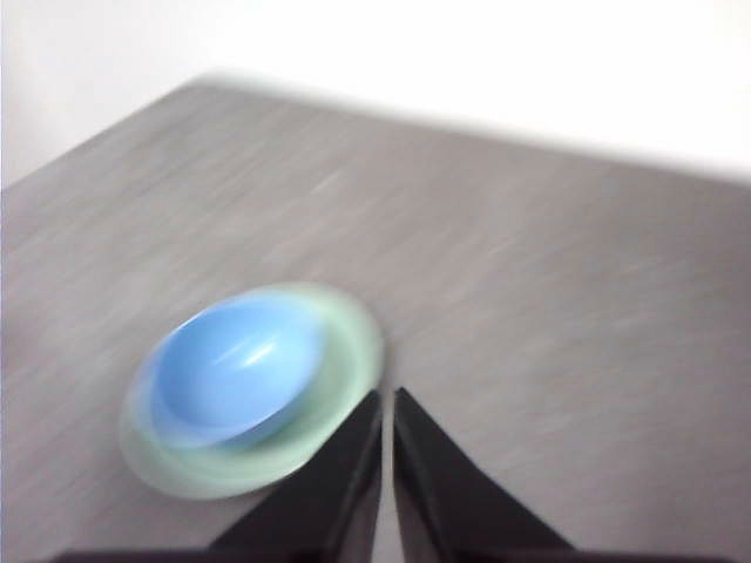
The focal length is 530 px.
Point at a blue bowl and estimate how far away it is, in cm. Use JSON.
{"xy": [230, 374], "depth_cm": 47.6}
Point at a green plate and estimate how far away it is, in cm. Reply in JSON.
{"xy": [207, 472], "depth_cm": 41.7}
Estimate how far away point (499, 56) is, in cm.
68.8
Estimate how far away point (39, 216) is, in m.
0.710
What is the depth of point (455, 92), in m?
0.749
